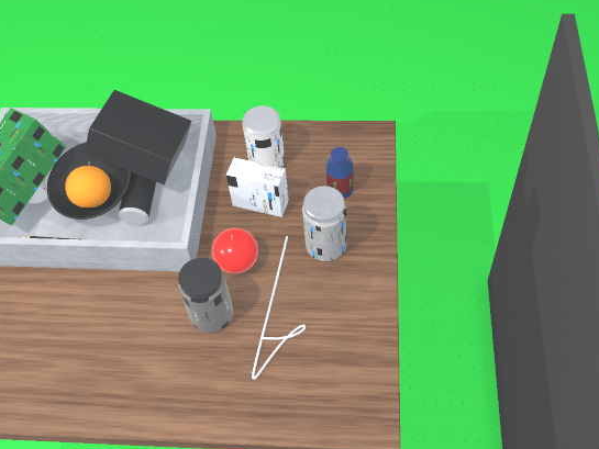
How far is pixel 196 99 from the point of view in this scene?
2406mm

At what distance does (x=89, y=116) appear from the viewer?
57.93 inches

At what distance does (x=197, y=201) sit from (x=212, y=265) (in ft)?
0.61

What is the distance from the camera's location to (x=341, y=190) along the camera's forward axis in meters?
1.39

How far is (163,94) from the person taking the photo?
95.43 inches

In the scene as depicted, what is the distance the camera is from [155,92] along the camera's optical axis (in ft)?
7.97

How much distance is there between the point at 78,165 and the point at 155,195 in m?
0.15

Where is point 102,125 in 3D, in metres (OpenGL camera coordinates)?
(-0.331, 0.166, -1.331)

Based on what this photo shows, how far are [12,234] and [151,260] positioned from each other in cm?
27.9

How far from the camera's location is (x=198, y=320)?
4.081 ft

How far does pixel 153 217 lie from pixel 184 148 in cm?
16.2

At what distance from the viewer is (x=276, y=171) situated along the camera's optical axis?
1.34 metres

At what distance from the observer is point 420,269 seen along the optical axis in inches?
80.15

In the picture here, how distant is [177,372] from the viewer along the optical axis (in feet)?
4.09

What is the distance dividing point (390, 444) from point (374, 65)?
151.2 centimetres

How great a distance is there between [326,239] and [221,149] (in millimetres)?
328

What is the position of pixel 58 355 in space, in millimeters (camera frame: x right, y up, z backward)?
(-387, -210, -1275)

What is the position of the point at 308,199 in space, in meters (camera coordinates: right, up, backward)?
(0.014, 0.040, -1.259)
